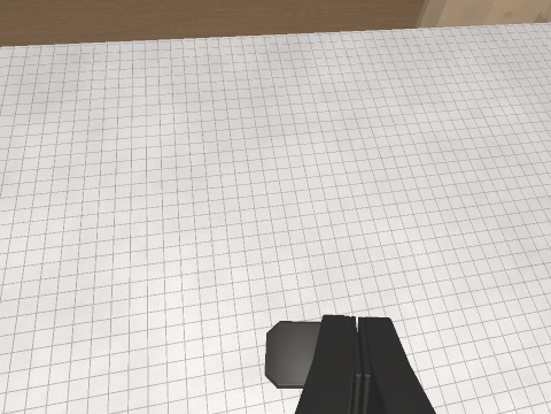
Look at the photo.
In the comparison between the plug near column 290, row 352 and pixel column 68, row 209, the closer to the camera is the plug near column 290, row 352.
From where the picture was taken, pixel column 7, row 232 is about 22.3cm away.
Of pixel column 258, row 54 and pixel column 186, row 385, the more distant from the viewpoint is pixel column 258, row 54.
